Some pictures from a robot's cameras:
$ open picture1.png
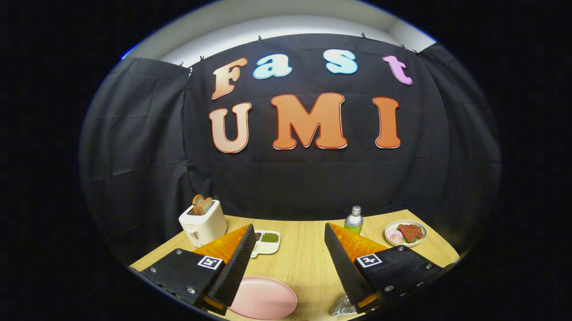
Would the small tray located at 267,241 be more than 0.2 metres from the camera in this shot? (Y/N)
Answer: Y.
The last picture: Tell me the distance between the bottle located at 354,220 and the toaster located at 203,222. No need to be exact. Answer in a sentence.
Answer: The estimated distance from the toaster located at 203,222 to the bottle located at 354,220 is 0.47 metres.
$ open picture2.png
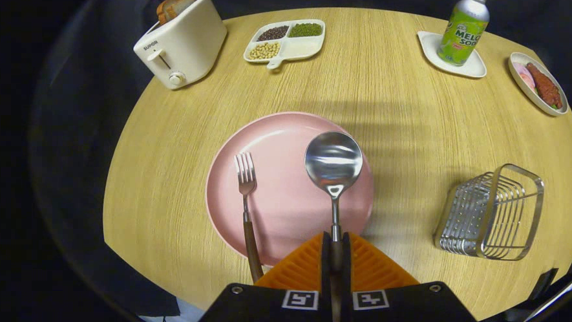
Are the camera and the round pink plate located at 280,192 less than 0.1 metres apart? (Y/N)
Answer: N.
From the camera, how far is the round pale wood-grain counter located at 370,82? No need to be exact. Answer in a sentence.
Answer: Looking through the camera, the round pale wood-grain counter located at 370,82 is about 0.29 metres away.
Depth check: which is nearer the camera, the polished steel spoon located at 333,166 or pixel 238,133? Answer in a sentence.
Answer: Between the polished steel spoon located at 333,166 and pixel 238,133, the lens is nearest to the polished steel spoon located at 333,166.
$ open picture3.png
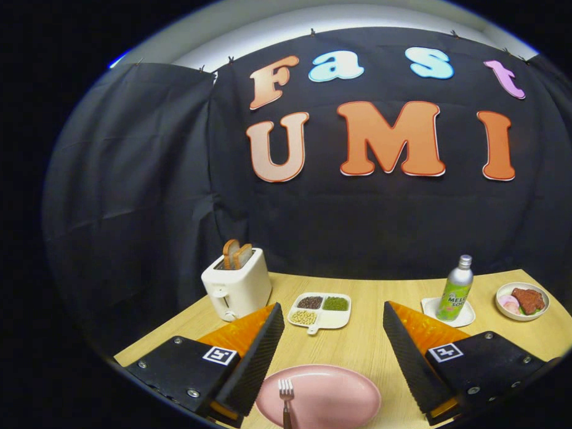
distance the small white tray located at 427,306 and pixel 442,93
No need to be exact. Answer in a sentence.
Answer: The vector from the small white tray located at 427,306 to pixel 442,93 has a length of 0.81 metres.
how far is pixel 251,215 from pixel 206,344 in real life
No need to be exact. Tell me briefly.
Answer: Straight-line distance, pixel 206,344 to pixel 251,215: 0.87 metres.
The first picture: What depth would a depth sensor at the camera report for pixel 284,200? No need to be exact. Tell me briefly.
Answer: The camera is separated from pixel 284,200 by 0.78 metres.
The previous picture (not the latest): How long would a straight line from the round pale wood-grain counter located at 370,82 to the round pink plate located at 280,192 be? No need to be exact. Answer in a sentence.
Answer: Measured in 3D, the distance from the round pale wood-grain counter located at 370,82 to the round pink plate located at 280,192 is 0.23 metres.
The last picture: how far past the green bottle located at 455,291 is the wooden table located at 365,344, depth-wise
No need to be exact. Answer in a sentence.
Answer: The difference in camera distance, the wooden table located at 365,344 minus the green bottle located at 455,291, is 0.04 metres.
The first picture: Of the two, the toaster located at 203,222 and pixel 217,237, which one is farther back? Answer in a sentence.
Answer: Looking at the toaster located at 203,222 and pixel 217,237, the one further back is pixel 217,237.
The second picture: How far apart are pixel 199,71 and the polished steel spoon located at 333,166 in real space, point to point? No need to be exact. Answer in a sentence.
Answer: The polished steel spoon located at 333,166 lies at a distance from pixel 199,71 of about 0.37 metres.
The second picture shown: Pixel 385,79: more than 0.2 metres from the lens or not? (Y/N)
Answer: Y.
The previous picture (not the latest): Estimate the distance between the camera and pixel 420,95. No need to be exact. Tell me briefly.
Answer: From the lens, pixel 420,95 is about 0.26 metres away.
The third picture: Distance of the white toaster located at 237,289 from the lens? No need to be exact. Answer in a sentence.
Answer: The white toaster located at 237,289 sits 0.41 metres from the camera.
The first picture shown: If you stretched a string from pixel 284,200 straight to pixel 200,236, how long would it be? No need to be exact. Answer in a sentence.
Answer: The segment joining pixel 284,200 and pixel 200,236 has a length of 0.50 metres.
